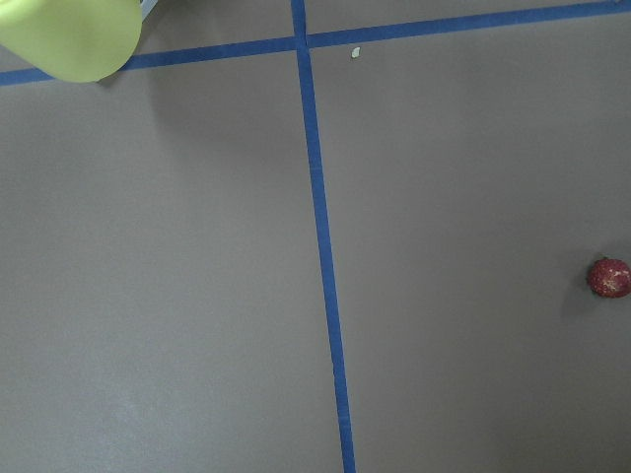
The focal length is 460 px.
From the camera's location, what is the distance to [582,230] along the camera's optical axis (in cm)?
36.0

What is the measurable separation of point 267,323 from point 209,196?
0.112m

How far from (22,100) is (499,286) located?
0.396 meters

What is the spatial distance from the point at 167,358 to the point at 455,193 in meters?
0.267

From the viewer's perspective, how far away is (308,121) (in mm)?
349

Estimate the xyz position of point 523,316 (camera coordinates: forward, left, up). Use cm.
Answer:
(37.0, -16.7, -6.3)

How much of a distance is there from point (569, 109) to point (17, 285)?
1.486ft

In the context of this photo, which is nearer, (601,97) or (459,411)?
(601,97)

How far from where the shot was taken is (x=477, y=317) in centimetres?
37.0

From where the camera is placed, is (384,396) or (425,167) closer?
(425,167)

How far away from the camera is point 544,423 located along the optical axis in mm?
383

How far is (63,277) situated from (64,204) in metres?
0.059

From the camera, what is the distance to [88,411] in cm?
38.3

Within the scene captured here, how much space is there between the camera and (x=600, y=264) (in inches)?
13.73

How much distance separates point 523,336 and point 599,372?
0.239ft

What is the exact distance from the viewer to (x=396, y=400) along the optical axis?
14.99 inches

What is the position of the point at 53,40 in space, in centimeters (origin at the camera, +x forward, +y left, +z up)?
(21.6, 12.4, 9.4)

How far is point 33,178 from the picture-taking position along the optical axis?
35.5 centimetres

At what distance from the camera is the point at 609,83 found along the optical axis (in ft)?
1.129

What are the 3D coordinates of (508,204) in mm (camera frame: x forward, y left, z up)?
(357, -150, 27)
